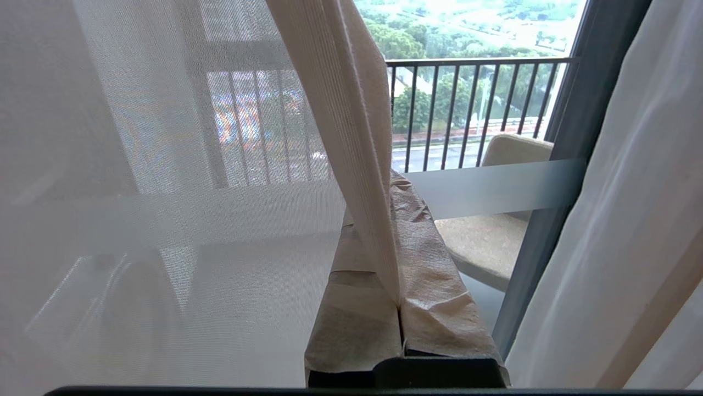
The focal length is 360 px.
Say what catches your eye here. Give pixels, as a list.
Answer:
- beige chair (494,236)

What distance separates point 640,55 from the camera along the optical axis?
0.436 m

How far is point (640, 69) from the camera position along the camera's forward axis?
436 millimetres
